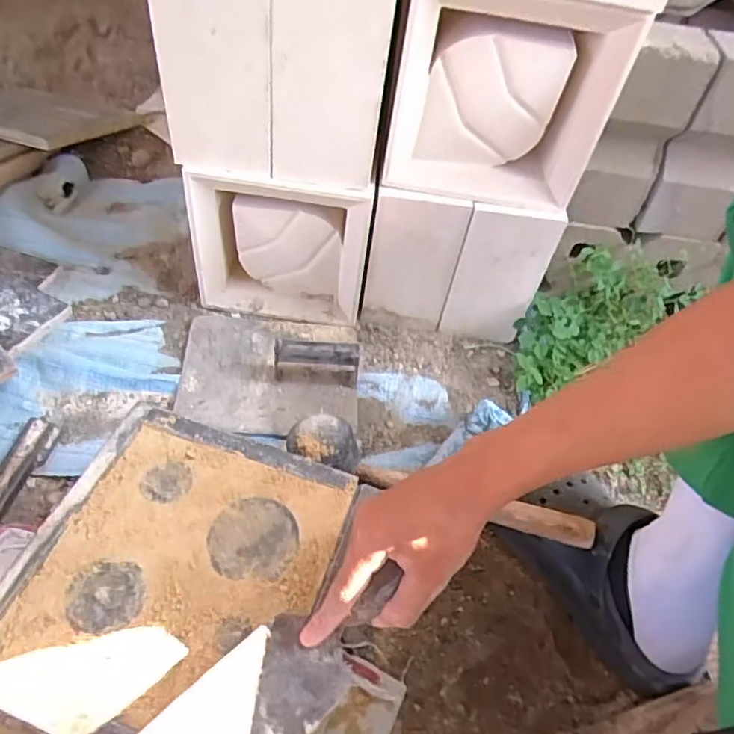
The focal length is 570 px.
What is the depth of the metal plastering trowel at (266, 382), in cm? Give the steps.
Endpoints: (182, 364), (357, 399)
Actual size ~ 21.0 cm
Size in pixels = sqrt((357 - 182)**2 + (399 - 364)**2) = 178 px
Depth = focal length * actual size / size in pixels = 570 * 21.0 / 178 = 67.2 cm
